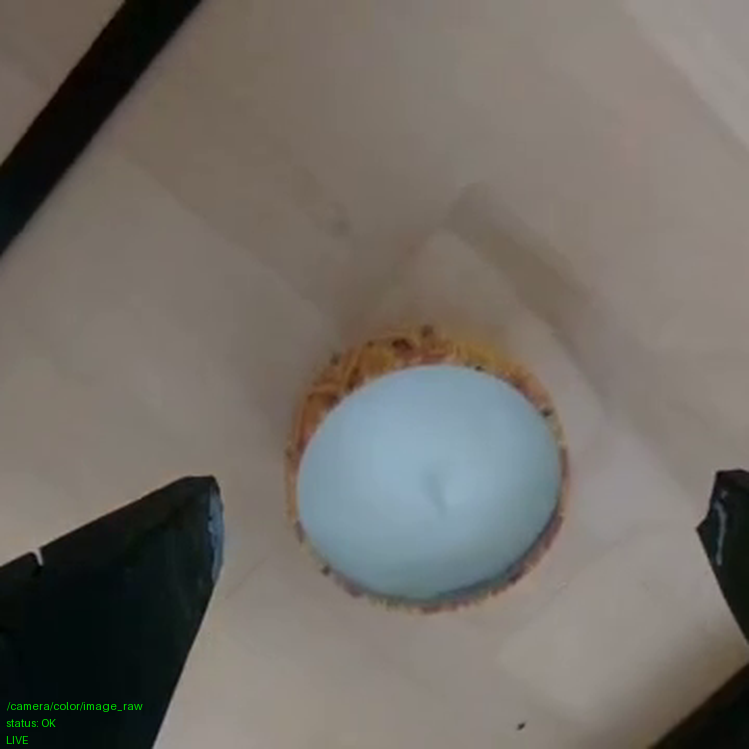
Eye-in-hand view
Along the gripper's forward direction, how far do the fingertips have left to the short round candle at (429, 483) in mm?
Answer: 28
